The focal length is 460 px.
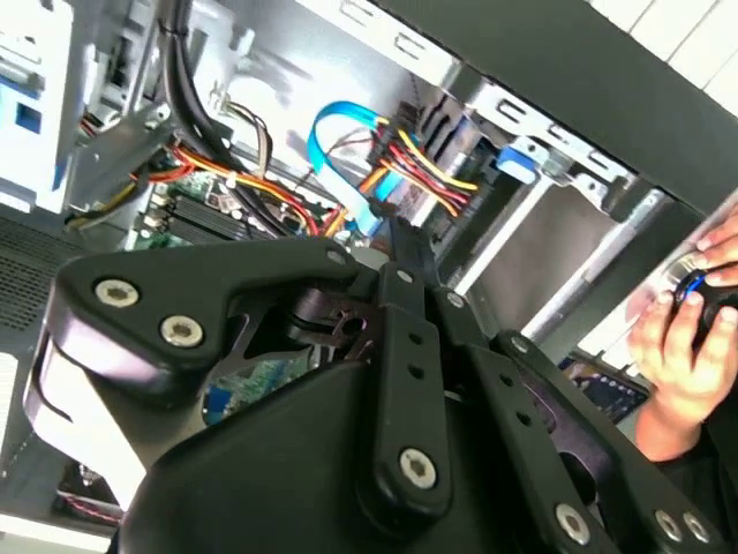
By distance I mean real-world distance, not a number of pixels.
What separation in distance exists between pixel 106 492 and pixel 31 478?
5.4cm

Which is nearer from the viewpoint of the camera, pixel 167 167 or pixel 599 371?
pixel 167 167

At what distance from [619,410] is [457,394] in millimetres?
504

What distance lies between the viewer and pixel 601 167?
19.1 cm

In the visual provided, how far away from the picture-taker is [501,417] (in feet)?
0.27

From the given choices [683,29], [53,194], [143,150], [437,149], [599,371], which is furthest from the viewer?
[599,371]

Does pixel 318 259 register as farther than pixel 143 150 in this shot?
No

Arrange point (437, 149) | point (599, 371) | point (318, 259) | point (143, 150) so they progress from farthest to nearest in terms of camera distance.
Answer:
point (599, 371), point (143, 150), point (437, 149), point (318, 259)

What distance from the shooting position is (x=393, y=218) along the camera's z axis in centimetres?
15.6

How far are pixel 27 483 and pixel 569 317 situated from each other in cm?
39.3

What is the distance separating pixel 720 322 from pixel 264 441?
1.488ft

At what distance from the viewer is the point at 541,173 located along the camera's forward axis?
205 millimetres

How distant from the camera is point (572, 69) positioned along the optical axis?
0.545 feet

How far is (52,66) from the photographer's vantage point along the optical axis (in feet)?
0.46

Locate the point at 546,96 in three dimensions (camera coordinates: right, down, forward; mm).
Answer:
(67, -67, 171)

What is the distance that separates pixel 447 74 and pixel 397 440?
145 mm

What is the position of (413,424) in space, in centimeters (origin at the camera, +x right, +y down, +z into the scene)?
(0.7, 2.3, 7.1)

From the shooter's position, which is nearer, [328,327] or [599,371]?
[328,327]

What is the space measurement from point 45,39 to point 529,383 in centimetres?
17.2

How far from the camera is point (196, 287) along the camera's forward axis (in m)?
0.08

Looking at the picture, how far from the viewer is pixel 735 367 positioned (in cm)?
40.6

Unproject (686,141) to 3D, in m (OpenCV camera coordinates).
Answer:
(0.128, -0.053, 0.181)

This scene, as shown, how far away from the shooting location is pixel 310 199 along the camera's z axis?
37.3 cm
